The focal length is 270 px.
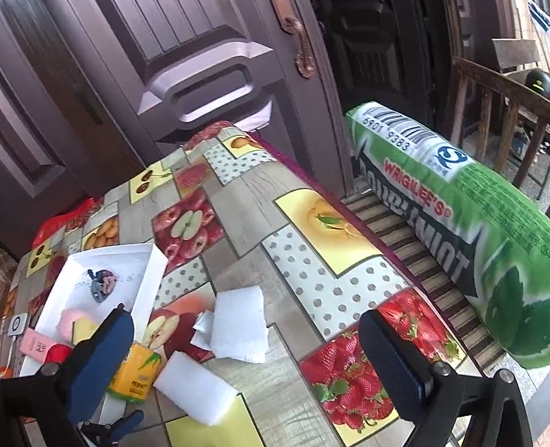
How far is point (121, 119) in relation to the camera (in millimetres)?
731

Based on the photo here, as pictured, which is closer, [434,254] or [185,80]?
[434,254]

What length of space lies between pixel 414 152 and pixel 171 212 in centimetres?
46.5

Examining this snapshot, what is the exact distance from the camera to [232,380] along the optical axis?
0.813 ft

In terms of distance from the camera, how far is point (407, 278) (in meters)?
0.281

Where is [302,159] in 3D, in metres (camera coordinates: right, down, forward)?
(0.119, -0.274, 1.135)

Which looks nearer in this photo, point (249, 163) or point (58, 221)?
point (249, 163)

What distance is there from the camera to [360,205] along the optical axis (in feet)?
1.971

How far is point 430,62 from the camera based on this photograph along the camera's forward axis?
1.145 meters

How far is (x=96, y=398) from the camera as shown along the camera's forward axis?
5.9 cm

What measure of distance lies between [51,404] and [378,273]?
29.3 cm

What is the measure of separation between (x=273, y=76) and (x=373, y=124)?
20.38 inches

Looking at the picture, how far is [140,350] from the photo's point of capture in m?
0.250

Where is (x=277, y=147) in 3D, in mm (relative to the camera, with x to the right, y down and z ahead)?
(12, -307, 1052)

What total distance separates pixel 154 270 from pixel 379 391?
1.077 feet

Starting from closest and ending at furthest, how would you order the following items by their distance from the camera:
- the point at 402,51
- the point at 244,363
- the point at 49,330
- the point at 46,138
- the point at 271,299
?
the point at 244,363 < the point at 271,299 < the point at 49,330 < the point at 46,138 < the point at 402,51

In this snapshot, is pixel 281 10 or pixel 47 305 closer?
pixel 47 305

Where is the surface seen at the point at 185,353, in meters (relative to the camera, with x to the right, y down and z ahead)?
(-0.099, 0.147, 0.266)

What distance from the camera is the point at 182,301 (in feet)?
1.104

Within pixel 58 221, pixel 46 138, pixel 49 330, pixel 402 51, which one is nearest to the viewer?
pixel 49 330

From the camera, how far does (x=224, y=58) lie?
0.759 meters

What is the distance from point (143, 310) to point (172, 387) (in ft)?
0.401

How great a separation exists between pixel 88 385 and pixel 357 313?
0.243 meters
